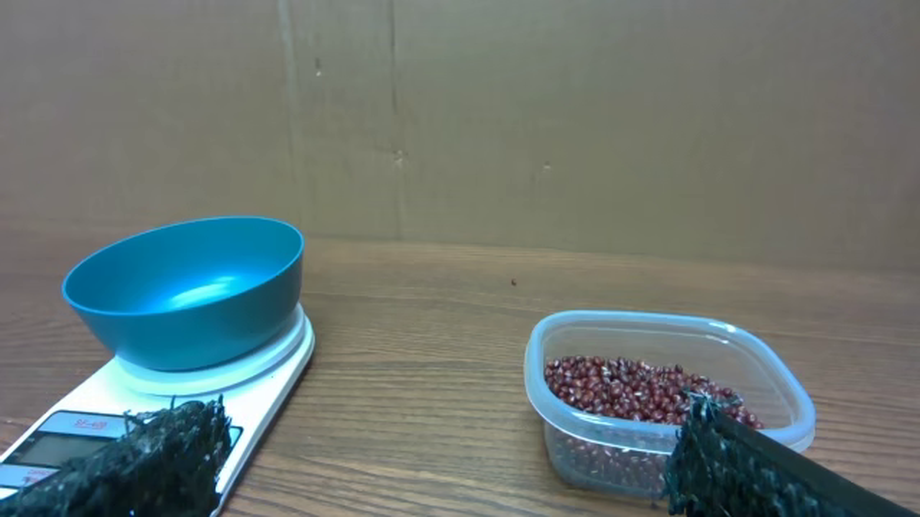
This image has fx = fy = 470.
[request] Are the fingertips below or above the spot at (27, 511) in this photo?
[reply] The fingertips appear above the spot at (27, 511) in the photo.
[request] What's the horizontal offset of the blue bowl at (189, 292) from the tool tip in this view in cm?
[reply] For the fingers to line up with the blue bowl at (189, 292), the hand should shift 24 centimetres left.
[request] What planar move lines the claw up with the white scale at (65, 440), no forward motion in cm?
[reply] The sideways and vertical offset from the gripper's axis to the white scale at (65, 440) is 26 centimetres left and 16 centimetres down.
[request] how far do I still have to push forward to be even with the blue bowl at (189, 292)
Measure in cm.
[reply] Along the gripper's pointing direction, the blue bowl at (189, 292) lies ahead of the fingertips by 29 centimetres.
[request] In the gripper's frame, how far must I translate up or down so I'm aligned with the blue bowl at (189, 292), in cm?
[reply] The TCP, moving up or down in the gripper frame to center on the blue bowl at (189, 292), needs to go 13 centimetres down.
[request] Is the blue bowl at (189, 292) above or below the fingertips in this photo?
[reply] The blue bowl at (189, 292) appears above the fingertips in the photo.
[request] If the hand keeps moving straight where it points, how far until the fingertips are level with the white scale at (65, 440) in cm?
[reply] The gripper's remaining advance to be level with the white scale at (65, 440) is 15 centimetres.
